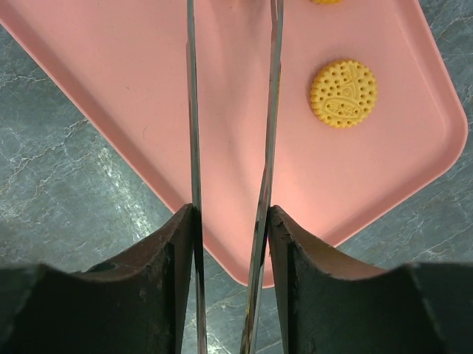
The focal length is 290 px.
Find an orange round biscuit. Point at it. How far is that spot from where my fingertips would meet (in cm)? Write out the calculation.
Where the fingertips would meet: at (231, 212), depth ≈ 14.9 cm
Orange round biscuit: at (344, 91), depth ≈ 20.4 cm
Ahead = object depth - fingertip depth = 20.4 - 14.9 = 5.5 cm
Right of the fingertips ≈ 7.9 cm
Down from the fingertips ≈ -7.9 cm
Total distance = sqrt(ahead^2 + right^2 + down^2) = sqrt(5.5^2 + 7.9^2 + (-7.9)^2) = 12.5 cm
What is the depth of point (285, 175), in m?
0.228
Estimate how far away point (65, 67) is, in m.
0.187
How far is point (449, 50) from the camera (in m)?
0.216
